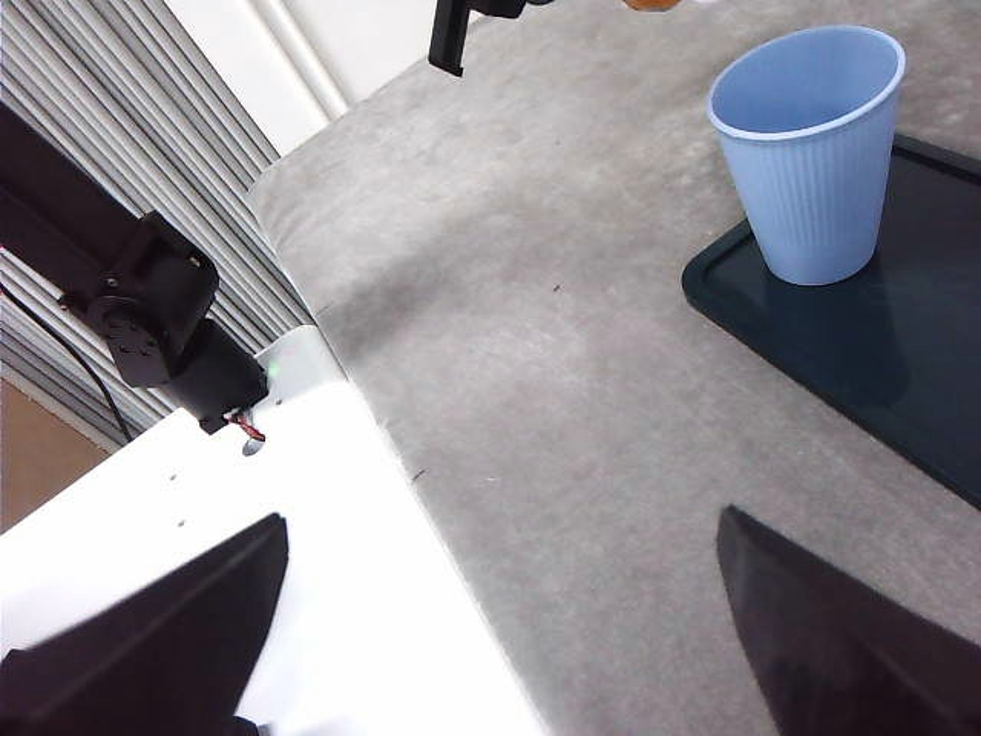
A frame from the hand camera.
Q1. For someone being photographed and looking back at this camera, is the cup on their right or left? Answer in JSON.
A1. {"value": "left"}

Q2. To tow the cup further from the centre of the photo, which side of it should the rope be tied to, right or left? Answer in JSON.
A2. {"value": "right"}

